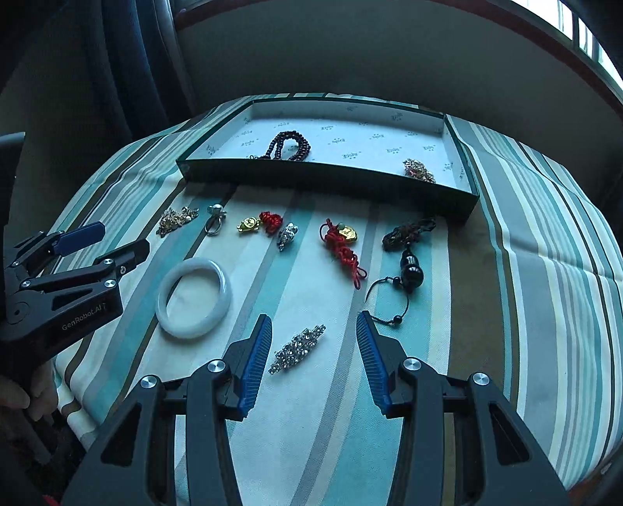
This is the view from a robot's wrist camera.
The camera is separated from pixel (353, 420) by 0.118 m.
The camera is separated from pixel (205, 309) by 0.166 m.
The camera is separated from pixel (359, 227) by 0.202 m.
The camera is separated from pixel (416, 86) by 0.554 m.
